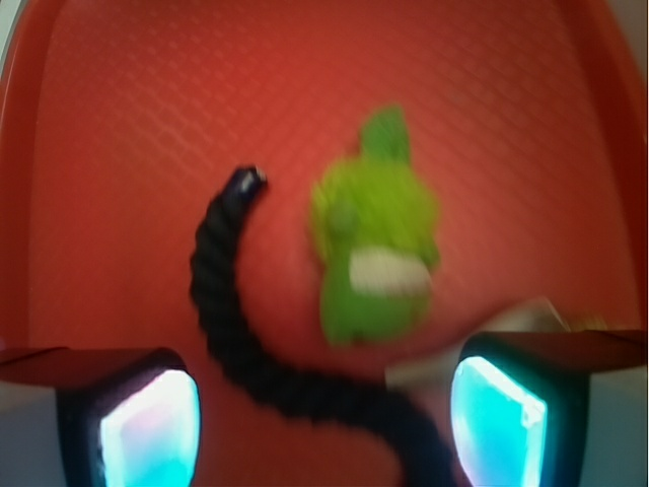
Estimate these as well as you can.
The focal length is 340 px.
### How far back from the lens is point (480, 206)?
14.2 cm, roughly.

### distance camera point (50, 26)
Point (50, 26) sits about 17.5 cm away.

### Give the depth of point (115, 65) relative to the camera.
16.6 cm.

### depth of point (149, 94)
Point (149, 94) sits about 16.2 cm away.

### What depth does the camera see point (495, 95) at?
Estimated at 14.7 cm.

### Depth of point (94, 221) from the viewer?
That's 15.7 cm.

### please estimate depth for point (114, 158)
Point (114, 158) sits about 16.0 cm away.

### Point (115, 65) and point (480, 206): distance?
approx 19.3 cm

